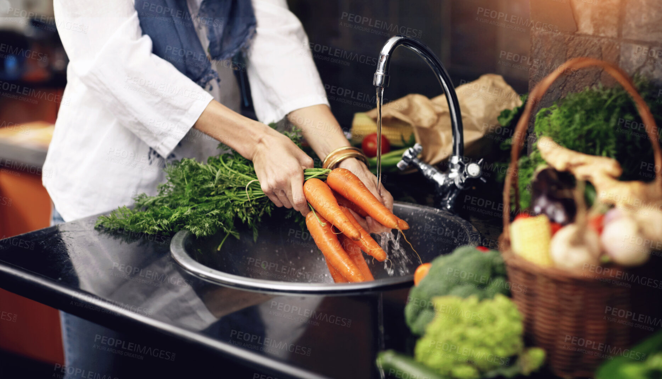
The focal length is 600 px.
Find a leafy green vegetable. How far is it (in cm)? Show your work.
Location: (202, 199)
Endpoints: (95, 225), (327, 170)
Span in the image = √((327 − 95)² + (225 − 170)²) = 238 px
True span ≈ 35.1 cm
Distance from the camera = focal length × true span / span in the image = 600 × 35.1 / 238 = 88.5 cm
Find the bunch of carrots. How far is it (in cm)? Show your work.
Location: (344, 224)
Endpoints: (331, 172), (363, 280)
Span in the image = √((363 − 331)² + (280 − 172)²) = 113 px
True span ≈ 15.7 cm
Distance from the camera = focal length × true span / span in the image = 600 × 15.7 / 113 = 83.4 cm
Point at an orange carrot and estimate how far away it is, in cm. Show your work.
Location: (360, 196)
Endpoints: (330, 172), (397, 227)
Span in the image = √((397 − 330)² + (227 − 172)²) = 87 px
True span ≈ 12.1 cm
Distance from the camera = focal length × true span / span in the image = 600 × 12.1 / 87 = 83.4 cm
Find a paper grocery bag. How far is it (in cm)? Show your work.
Location: (439, 120)
Endpoints: (355, 119), (520, 100)
Span in the image = √((520 − 355)² + (119 − 100)²) = 166 px
True span ≈ 30.9 cm
Distance from the camera = focal length × true span / span in the image = 600 × 30.9 / 166 = 111.7 cm
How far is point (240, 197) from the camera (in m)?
0.899
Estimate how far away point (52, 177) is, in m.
0.984
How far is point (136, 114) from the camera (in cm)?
88.4
